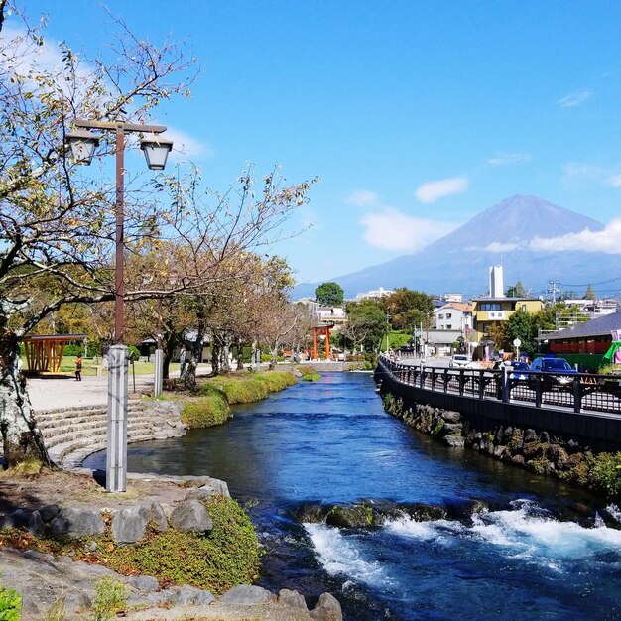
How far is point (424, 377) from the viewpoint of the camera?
33.3 meters

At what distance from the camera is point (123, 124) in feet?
34.7

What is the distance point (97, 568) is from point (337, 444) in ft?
55.2

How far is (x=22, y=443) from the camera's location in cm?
1159

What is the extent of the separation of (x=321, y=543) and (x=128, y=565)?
14.9ft

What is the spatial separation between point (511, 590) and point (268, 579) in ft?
12.2

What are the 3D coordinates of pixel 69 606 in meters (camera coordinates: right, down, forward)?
(-2.35, 2.90, 6.48)

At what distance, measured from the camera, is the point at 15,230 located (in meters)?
9.88

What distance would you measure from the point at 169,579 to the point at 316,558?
335 cm

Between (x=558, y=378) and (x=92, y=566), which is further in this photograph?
(x=558, y=378)

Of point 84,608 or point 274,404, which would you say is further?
point 274,404

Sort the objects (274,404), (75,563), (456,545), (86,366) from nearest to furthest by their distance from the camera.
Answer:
(75,563)
(456,545)
(274,404)
(86,366)

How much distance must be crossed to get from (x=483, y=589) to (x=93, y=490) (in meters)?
6.42

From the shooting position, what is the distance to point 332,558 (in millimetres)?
11484

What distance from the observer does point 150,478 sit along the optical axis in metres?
12.6

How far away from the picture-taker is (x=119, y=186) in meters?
10.5

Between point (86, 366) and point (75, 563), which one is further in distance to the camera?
point (86, 366)

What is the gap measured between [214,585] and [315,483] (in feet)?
27.1

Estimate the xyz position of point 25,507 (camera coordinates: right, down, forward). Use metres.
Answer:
(-4.15, 2.87, 9.65)

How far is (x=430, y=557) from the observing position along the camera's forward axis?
1166 centimetres

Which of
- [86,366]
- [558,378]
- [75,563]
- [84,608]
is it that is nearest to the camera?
[84,608]

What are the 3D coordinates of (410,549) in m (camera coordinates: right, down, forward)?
(1.82, 4.36, 12.09)

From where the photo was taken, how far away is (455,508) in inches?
574
